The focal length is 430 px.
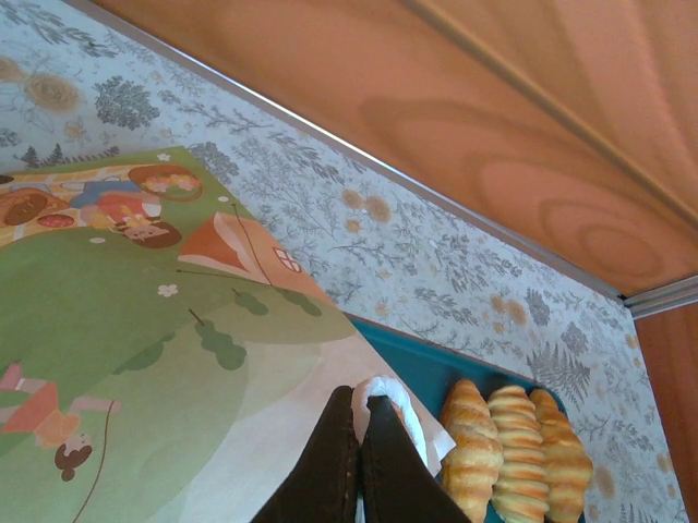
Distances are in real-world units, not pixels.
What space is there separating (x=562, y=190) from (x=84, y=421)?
2.176ft

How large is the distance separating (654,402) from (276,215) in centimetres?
72.7

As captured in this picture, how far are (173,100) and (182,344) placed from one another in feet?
1.075

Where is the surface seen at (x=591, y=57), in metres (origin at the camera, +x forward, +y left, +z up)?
(0.469, -0.270, 0.227)

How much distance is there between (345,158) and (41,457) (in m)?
0.453

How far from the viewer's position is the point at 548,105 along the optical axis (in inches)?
20.70

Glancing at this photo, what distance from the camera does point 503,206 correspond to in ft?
2.252

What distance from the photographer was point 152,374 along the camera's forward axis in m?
0.198

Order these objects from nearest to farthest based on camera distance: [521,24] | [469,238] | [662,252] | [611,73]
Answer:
[521,24], [611,73], [469,238], [662,252]

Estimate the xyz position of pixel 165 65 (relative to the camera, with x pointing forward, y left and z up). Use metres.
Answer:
(0.455, 0.199, 0.210)

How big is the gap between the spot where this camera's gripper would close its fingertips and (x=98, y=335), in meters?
0.167

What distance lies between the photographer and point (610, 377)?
684 millimetres

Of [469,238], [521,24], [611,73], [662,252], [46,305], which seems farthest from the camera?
[662,252]

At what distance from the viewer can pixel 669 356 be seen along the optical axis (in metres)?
0.786

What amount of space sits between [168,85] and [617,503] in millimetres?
763

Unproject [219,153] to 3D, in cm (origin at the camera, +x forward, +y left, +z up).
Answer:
(44.8, 13.7, 11.3)

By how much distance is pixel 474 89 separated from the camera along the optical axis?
0.516 m

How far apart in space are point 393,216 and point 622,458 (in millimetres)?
488

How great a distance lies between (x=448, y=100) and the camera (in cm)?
53.2

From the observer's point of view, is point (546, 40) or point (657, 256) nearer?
point (546, 40)

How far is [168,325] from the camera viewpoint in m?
0.218

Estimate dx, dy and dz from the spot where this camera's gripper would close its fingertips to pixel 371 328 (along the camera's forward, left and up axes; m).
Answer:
(0.354, -0.021, -0.039)

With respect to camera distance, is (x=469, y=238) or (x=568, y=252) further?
(x=568, y=252)

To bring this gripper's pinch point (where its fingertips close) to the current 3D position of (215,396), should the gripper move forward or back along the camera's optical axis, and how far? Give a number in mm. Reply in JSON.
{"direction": "forward", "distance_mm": 102}

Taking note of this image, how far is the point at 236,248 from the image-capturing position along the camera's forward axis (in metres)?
0.277

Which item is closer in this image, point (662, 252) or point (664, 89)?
point (664, 89)

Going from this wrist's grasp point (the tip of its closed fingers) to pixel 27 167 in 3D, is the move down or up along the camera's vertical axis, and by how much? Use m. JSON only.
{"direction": "up", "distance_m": 0.108}
